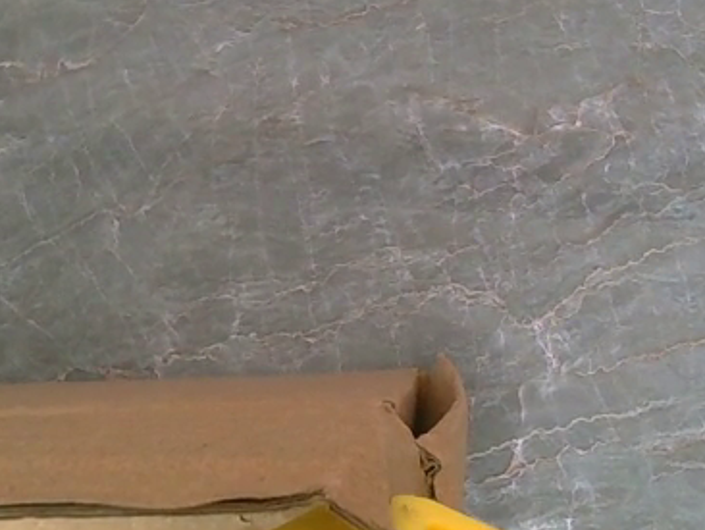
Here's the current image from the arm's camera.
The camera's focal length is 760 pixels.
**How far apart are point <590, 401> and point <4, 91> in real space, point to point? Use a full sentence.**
Point <4, 91> lies at a distance from point <590, 401> of about 26.6 cm.

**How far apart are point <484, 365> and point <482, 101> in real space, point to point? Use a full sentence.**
Point <482, 101> lies at a distance from point <484, 365> of about 10.2 cm.

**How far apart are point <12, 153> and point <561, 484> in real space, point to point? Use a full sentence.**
Point <561, 484> lies at a distance from point <12, 153> of about 25.3 cm.

